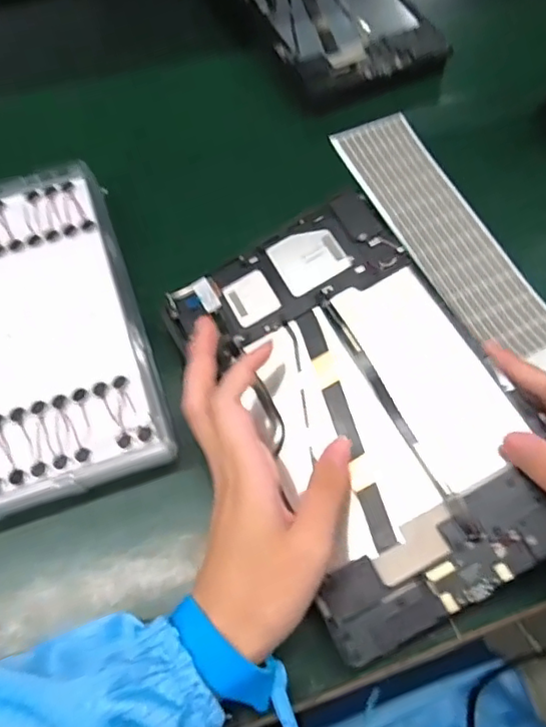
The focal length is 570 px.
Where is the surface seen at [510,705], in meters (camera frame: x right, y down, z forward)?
(0.195, 0.280, 0.480)

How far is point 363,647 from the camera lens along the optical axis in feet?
0.948

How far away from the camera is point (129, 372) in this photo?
33.9cm

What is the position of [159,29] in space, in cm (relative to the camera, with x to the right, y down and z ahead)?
(-13.7, -40.4, 67.1)

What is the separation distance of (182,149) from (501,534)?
601 millimetres

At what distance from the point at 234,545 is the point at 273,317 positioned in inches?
5.52

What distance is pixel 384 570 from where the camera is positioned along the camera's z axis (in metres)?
0.301

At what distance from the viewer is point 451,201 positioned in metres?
0.445

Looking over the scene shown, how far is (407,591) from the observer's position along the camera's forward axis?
0.961 feet

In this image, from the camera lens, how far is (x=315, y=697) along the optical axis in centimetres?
30.7

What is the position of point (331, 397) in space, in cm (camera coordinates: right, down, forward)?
(3.4, 1.9, 33.3)

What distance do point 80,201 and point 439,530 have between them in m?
0.304

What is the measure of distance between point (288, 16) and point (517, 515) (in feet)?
1.547

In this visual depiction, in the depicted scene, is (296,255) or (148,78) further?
(148,78)

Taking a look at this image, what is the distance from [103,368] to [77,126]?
472 millimetres

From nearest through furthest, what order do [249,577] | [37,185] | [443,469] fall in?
[249,577] < [443,469] < [37,185]

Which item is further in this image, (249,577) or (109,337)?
(109,337)

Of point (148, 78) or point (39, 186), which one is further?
point (148, 78)

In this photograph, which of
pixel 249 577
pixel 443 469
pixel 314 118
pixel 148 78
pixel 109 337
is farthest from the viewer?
pixel 148 78

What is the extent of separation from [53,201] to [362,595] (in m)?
0.313

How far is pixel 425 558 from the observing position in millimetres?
295

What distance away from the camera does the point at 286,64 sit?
1.611 feet

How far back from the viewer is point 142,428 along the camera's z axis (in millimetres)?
326
